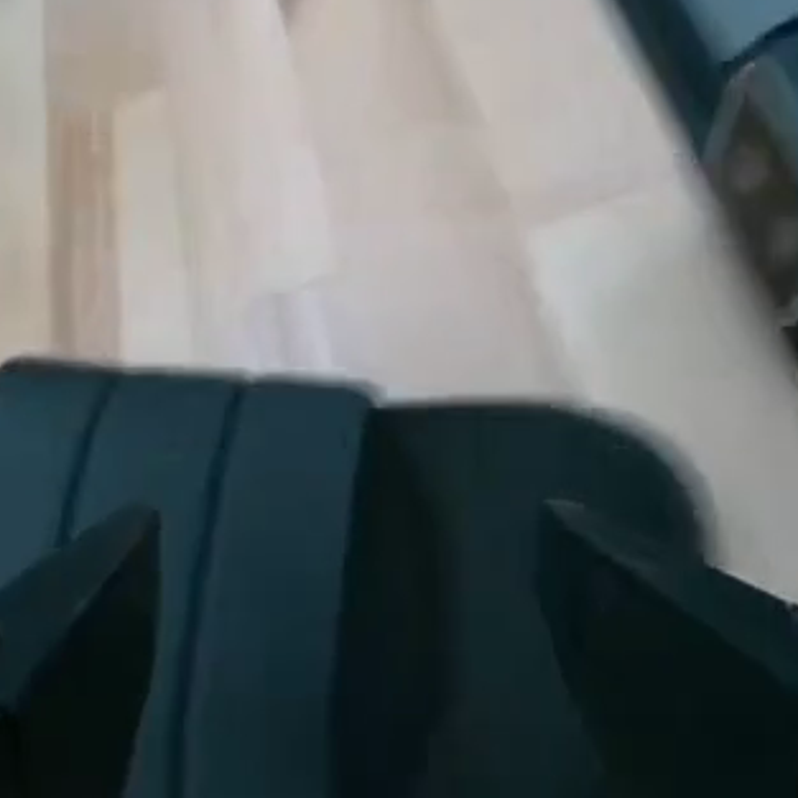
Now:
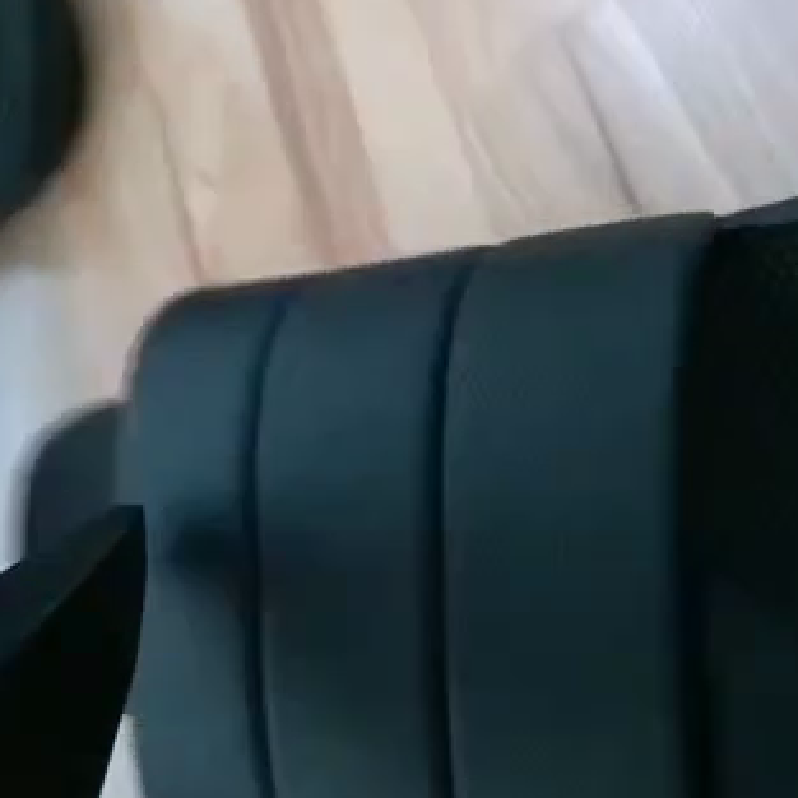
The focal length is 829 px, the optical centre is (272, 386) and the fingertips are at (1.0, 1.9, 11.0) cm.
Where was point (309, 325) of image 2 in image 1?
[128, 405]
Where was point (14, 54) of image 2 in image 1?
out of view
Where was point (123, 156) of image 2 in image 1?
out of view
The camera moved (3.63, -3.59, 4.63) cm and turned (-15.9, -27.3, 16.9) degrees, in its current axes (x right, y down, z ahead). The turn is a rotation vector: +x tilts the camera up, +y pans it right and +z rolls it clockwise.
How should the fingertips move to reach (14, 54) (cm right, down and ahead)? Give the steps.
In image 1: out of view, so can't triangulate
Depth by eye: about 28.7 cm
Right of the camera = (x - centre x) * depth / focal length = (14 - 272) * 28.7 / 829 = -8.9 cm
Down from the camera = (y - centre y) * depth / focal length = (54 - 386) * 28.7 / 829 = -11.5 cm
Offset = (right, down, depth) - fingertips = (-8.9, -11.5, 28.7) - (1.0, 1.9, 11.0) = (-9.9, -13.4, 17.7) cm
Would closing now pinch that exact spot? no
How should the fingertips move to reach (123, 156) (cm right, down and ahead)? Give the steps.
In image 1: out of view, so can't triangulate
Depth by eye: about 27.6 cm
Right of the camera = (x - centre x) * depth / focal length = (123 - 272) * 27.6 / 829 = -5.0 cm
Down from the camera = (y - centre y) * depth / focal length = (156 - 386) * 27.6 / 829 = -7.7 cm
Offset = (right, down, depth) - fingertips = (-5.0, -7.7, 27.6) - (1.0, 1.9, 11.0) = (-6.0, -9.6, 16.6) cm
Would closing now pinch that exact spot? no
